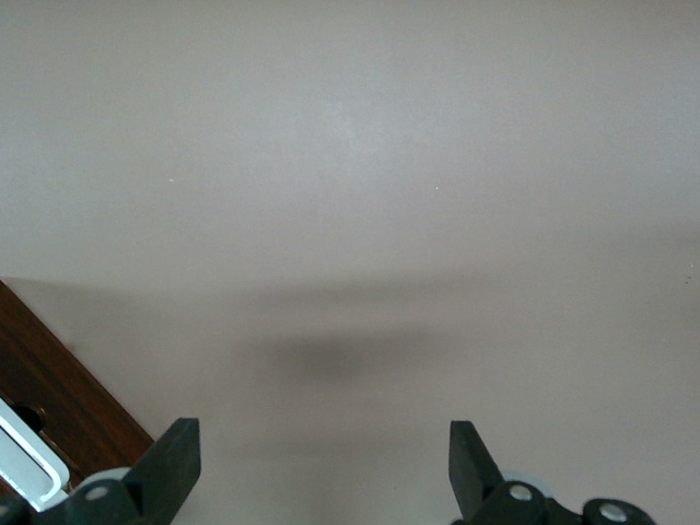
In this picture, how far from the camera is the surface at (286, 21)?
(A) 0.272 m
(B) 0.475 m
(B) 0.475 m
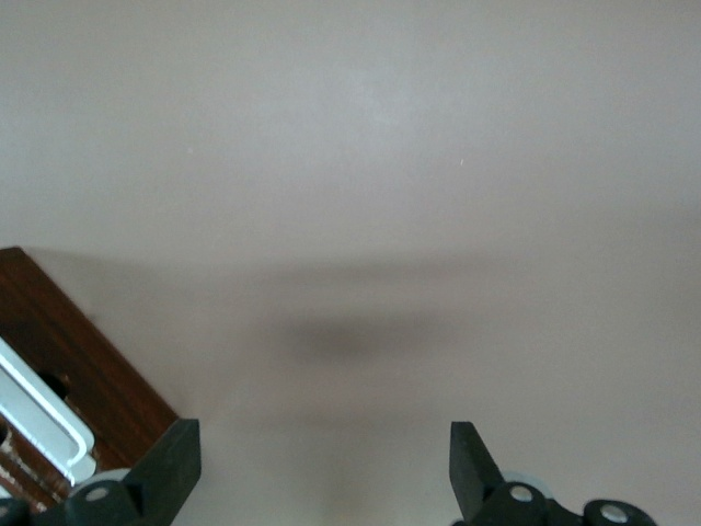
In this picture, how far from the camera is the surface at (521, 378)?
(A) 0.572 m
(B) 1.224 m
(A) 0.572 m
